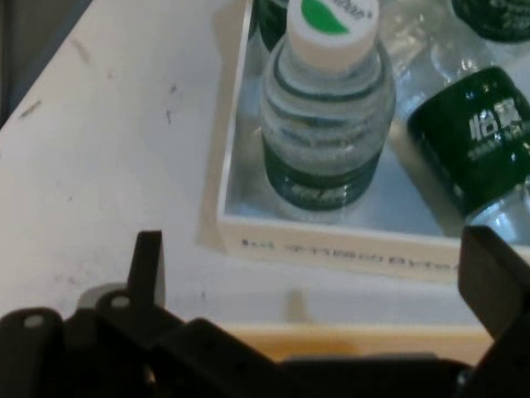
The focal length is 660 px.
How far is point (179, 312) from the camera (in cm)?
39.0
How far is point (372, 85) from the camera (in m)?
0.259
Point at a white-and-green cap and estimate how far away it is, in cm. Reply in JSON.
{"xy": [334, 7], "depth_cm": 23.2}
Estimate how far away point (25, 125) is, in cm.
45.7
